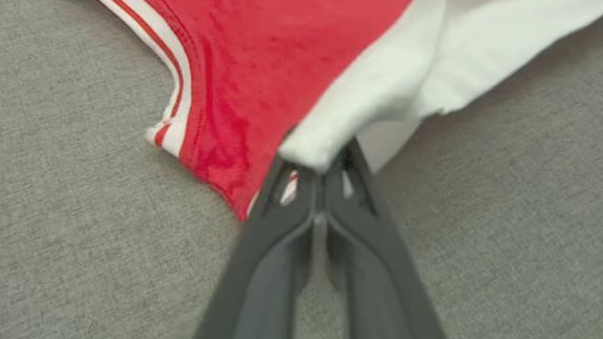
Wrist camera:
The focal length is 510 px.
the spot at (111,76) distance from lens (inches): 9.8
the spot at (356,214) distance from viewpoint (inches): 3.1
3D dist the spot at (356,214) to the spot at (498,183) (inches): 6.8
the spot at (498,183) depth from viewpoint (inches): 9.1
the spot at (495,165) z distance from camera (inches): 9.3
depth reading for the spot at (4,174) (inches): 8.3
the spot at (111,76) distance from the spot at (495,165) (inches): 7.5
